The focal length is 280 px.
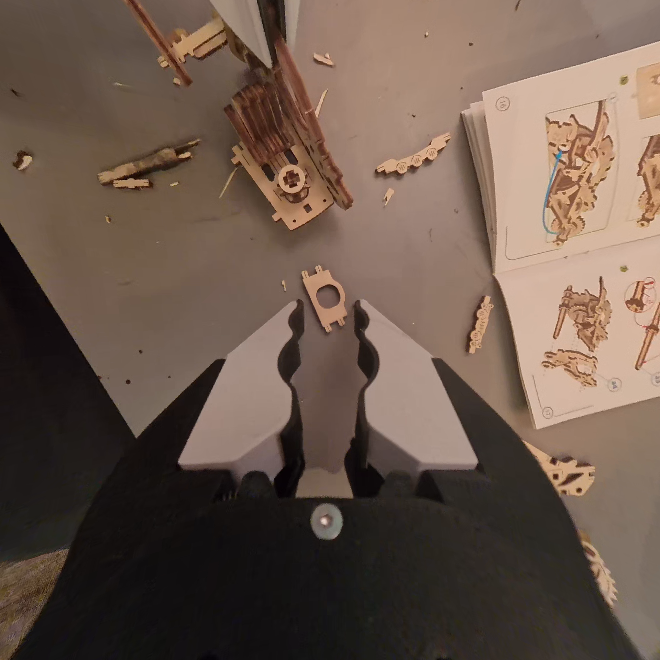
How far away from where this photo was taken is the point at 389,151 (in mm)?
150

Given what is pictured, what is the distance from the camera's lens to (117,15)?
0.470 feet

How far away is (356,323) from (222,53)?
158 mm

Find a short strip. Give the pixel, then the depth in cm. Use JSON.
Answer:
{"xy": [480, 323], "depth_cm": 15.2}

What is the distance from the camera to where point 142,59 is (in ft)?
0.476

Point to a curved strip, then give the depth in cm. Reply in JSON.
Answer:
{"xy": [414, 155], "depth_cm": 14.6}

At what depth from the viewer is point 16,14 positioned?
0.143 m

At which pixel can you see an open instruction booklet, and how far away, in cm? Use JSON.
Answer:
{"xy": [571, 250], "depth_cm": 15.0}

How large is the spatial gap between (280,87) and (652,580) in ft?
1.101

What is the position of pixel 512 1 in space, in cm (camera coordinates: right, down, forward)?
(9.5, -17.0, 14.4)

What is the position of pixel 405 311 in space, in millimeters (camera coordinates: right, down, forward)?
(43, -10, 156)

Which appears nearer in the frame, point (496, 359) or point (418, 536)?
point (418, 536)

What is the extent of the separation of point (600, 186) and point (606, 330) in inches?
2.96

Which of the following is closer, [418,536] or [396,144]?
[418,536]

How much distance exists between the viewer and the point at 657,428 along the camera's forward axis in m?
0.160

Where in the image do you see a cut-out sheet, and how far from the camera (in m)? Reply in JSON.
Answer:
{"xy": [568, 475], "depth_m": 0.162}

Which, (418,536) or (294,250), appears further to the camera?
(294,250)

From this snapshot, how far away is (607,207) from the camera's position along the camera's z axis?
14.3cm

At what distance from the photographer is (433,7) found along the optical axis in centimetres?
14.4

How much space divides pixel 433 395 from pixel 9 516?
265 mm

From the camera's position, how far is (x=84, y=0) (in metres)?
0.143
